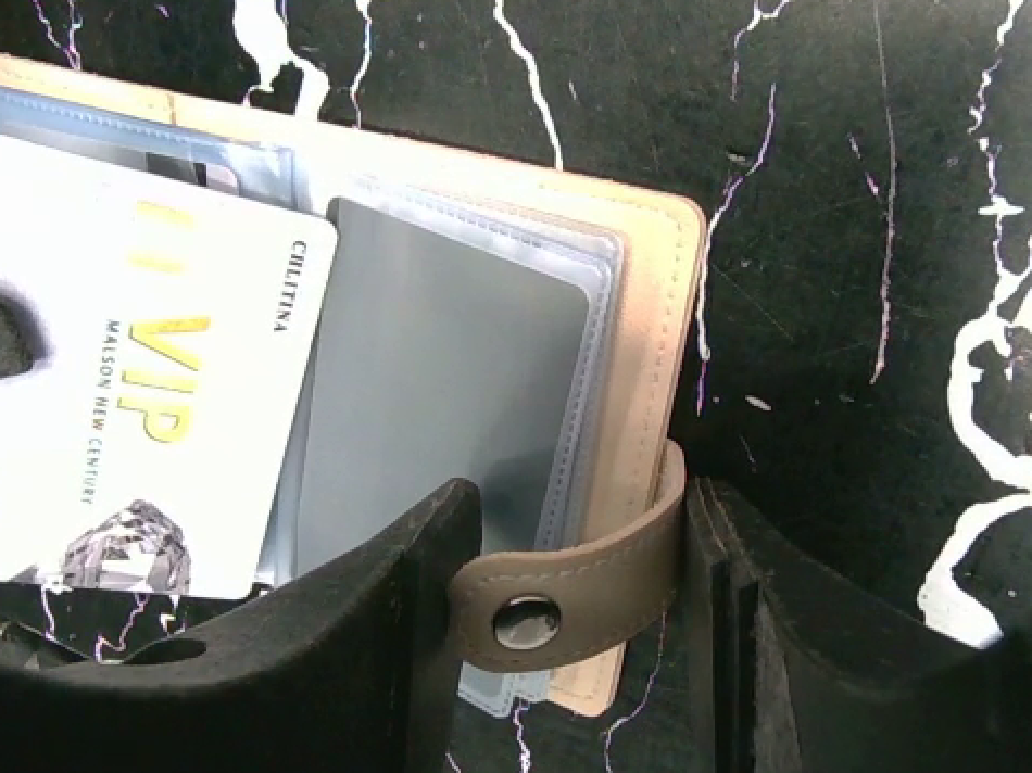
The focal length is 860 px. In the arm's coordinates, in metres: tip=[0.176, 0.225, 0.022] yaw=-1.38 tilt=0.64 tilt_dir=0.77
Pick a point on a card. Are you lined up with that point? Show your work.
Card: at (118, 465)
Going straight down, the gripper lands at: (578, 492)
Gap right in the picture ~ -0.082 m
Gap up in the picture ~ 0.001 m
Picture right, in the arm's axes = (cos(yaw), sin(yaw)) = (cos(-1.38), sin(-1.38)) = (0.190, -0.982)
Picture up, in the arm's axes = (-sin(yaw), cos(yaw)) = (0.982, 0.190)
Move = gap right * picture right + gap up * picture up = -0.082 * (0.190, -0.982) + 0.001 * (0.982, 0.190) = (-0.015, 0.081) m
Target = tip + move = (0.176, 0.225) + (-0.015, 0.081) = (0.161, 0.306) m
Length of the move = sqrt((-0.015)**2 + 0.081**2) = 0.082 m
Lined up (within 0.02 m)? 0.082 >= 0.02, so no
